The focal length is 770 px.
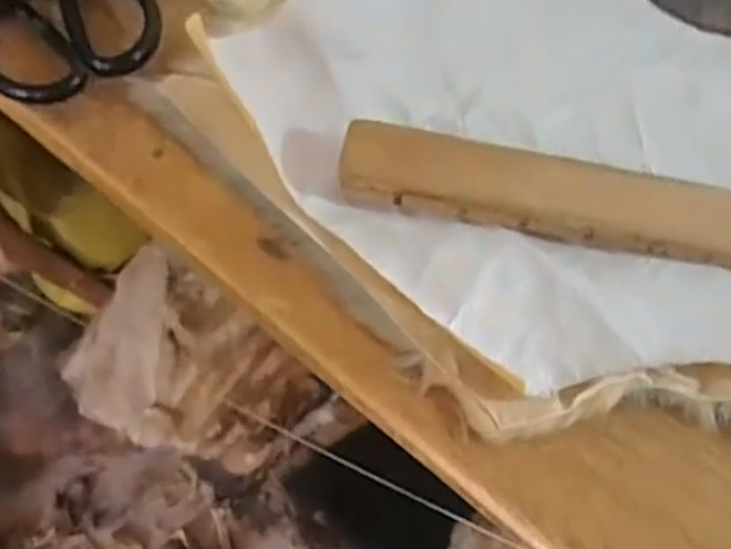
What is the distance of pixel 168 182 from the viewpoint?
43.8 cm

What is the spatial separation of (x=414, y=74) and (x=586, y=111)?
4.07 inches

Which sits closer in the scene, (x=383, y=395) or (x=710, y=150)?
(x=383, y=395)

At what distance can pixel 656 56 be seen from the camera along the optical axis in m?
0.512

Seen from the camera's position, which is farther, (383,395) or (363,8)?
(363,8)

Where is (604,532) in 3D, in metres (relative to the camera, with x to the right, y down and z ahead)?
(0.110, 0.119, 0.335)

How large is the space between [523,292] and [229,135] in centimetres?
18.2

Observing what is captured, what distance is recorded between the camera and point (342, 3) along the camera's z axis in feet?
1.642

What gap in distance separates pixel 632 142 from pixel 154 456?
3.351 feet

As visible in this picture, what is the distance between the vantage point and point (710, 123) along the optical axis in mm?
475

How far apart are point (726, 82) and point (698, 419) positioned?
0.781ft

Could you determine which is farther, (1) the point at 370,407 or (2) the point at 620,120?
(2) the point at 620,120

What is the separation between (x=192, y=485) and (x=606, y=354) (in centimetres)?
99.7

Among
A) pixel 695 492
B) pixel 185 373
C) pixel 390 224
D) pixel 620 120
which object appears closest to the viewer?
pixel 695 492

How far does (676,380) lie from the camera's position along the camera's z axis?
36.5 cm

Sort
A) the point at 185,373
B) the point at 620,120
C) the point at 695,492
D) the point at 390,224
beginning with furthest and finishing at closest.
the point at 185,373, the point at 620,120, the point at 390,224, the point at 695,492

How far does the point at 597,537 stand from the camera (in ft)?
1.095

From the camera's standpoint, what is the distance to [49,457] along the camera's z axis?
123.4 centimetres

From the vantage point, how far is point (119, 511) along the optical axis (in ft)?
3.943

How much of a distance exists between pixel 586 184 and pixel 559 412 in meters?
0.125

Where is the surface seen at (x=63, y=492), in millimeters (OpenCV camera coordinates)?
(-490, 356, 1209)

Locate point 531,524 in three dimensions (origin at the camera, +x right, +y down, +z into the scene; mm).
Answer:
(76, 115, 337)

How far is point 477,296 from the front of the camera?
1.287 feet
